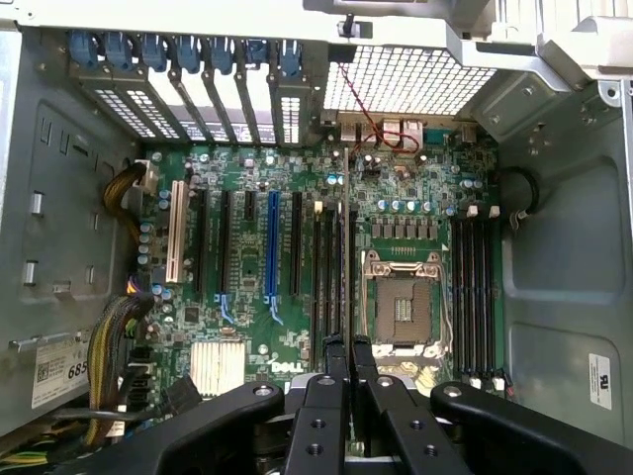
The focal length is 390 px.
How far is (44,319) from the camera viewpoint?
0.734ft

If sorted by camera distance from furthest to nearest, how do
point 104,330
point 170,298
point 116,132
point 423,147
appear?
point 423,147 → point 170,298 → point 116,132 → point 104,330

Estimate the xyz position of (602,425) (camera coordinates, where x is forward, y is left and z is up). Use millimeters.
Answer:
(228, -170, -109)

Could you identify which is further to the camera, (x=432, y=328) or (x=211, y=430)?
(x=432, y=328)

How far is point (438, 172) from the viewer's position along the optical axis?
356mm

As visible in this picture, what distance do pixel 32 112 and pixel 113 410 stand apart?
7.32 inches

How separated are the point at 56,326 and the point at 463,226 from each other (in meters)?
0.318

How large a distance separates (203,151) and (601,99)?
291 mm

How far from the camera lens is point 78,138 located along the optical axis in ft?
0.827

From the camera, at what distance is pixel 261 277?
1.102 ft

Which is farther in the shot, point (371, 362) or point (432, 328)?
point (432, 328)

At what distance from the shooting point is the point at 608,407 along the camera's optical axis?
0.225 m

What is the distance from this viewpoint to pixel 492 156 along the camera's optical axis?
0.361 meters

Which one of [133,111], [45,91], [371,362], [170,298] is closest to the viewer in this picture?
[371,362]

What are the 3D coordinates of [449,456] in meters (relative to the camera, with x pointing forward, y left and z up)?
(0.073, -0.025, -0.041)

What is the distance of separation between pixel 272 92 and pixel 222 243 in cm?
13.6

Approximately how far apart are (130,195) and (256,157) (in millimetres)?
113

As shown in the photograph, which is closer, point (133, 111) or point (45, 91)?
point (45, 91)

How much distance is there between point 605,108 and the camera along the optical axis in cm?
21.9

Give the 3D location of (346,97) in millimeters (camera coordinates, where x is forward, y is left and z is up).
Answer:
(297, -24, 110)

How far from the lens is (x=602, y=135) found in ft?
0.745

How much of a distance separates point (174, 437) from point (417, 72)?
0.831ft

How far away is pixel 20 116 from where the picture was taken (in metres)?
0.199
